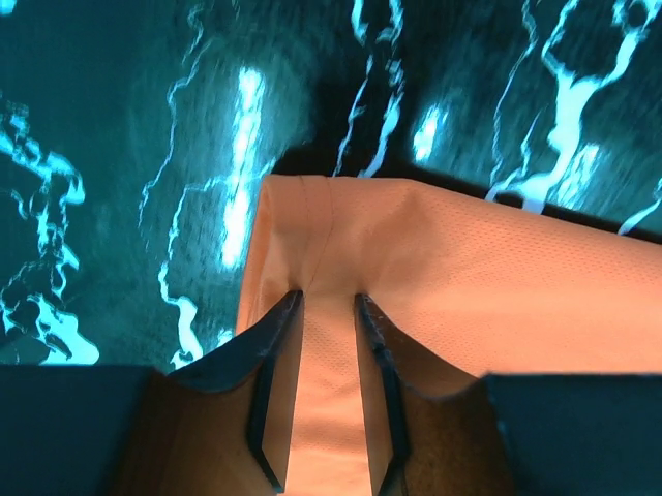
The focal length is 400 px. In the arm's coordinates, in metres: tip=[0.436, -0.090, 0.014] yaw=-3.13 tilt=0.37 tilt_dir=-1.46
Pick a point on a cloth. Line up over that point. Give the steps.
Cloth: pixel (507, 289)
Where the gripper would land: (327, 304)
Offset right in the picture ≈ 0.062 m
Offset up in the picture ≈ 0.011 m
Picture right, in the arm's axes = (cos(yaw), sin(yaw)) = (cos(-3.13), sin(-3.13)) = (-1.000, -0.012)
Picture up, in the arm's axes = (-sin(yaw), cos(yaw)) = (0.012, -1.000)
Move = offset right × picture right + offset up × picture up = 0.062 × (-1.000, -0.012) + 0.011 × (0.012, -1.000) = (-0.062, -0.012) m
Goal = tip + move = (0.436, -0.090) + (-0.062, -0.012) = (0.374, -0.102) m
Distance to move = √((-0.062)² + (-0.012)²) = 0.063 m
Lined up to begin with (within 0.02 m)? 0.063 ≥ 0.02, so no
